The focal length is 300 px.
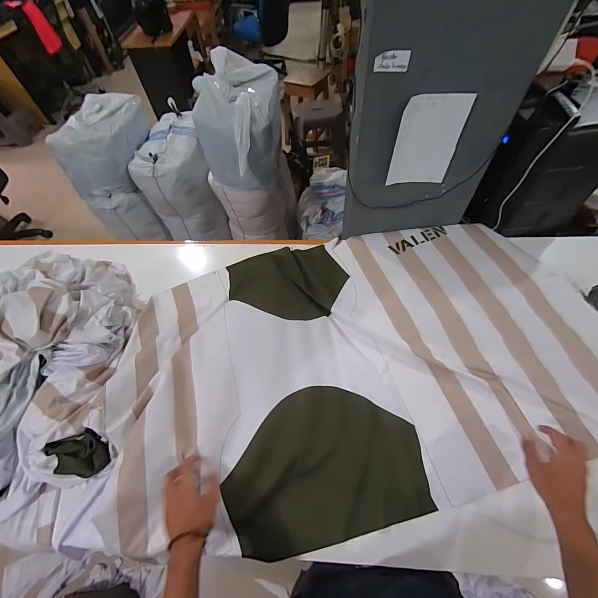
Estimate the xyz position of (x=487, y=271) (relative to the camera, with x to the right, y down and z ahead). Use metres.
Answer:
(0.492, -0.072, 0.777)

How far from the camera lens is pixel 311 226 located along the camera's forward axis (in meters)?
1.774

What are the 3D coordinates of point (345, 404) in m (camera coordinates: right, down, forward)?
(0.107, 0.241, 0.682)

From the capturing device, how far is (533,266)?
2.586 ft

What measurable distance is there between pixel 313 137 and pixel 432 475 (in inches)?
96.02

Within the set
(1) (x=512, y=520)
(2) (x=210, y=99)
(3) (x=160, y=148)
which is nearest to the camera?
(1) (x=512, y=520)

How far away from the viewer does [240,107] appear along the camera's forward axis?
112.3 centimetres

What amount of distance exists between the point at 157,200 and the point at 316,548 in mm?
1474

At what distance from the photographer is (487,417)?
65.2cm

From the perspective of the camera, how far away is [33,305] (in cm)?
69.9

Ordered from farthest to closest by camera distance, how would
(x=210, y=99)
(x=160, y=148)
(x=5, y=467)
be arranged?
(x=160, y=148), (x=210, y=99), (x=5, y=467)

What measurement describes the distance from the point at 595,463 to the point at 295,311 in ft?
2.334

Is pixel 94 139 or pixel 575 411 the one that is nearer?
pixel 575 411

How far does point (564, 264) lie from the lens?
3.027 ft

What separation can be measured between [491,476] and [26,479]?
958 mm

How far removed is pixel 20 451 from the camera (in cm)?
63.8

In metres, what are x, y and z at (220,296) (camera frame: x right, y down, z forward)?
(-0.231, -0.009, 0.872)

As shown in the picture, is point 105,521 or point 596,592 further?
point 105,521

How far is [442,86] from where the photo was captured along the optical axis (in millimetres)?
583

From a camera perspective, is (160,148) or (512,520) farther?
(160,148)

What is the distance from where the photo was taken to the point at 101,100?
4.338ft

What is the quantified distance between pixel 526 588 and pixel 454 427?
937 mm

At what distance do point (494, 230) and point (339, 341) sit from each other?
1.874 feet
